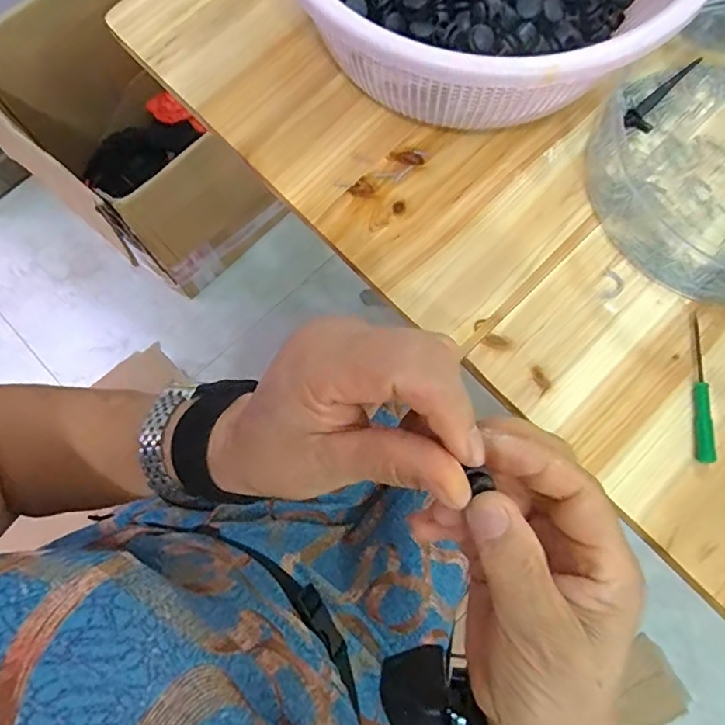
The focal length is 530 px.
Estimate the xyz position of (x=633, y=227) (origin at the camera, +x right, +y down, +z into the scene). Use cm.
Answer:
(18.6, -9.3, 36.6)

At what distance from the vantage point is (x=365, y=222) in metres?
0.37

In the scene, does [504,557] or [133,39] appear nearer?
[504,557]

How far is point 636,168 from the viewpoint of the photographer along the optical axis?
14.86 inches

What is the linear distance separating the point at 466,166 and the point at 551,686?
12.66 inches

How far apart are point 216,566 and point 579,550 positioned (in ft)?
0.83

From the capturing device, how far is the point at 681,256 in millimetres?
357

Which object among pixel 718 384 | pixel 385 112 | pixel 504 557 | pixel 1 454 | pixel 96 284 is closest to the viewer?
pixel 504 557

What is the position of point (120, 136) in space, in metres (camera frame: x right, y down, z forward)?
(-0.540, -0.506, 1.195)

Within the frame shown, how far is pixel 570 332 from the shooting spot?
1.153 ft

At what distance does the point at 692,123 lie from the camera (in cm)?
38.6

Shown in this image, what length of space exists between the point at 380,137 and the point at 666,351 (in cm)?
24.5

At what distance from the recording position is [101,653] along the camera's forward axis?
0.20 m

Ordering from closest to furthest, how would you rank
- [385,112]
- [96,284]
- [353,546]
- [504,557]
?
[504,557]
[385,112]
[353,546]
[96,284]

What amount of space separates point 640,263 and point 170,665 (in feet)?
1.18

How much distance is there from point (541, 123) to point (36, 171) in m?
1.18

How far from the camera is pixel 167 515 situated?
45.7 centimetres

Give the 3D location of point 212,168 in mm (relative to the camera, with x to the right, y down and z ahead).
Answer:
(-245, -316, 873)

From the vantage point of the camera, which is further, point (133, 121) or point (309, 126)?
point (133, 121)

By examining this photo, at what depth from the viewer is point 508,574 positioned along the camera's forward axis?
0.19 meters

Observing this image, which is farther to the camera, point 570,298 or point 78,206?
point 78,206

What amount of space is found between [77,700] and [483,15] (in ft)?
1.29

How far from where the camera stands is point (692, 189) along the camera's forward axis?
0.37 m
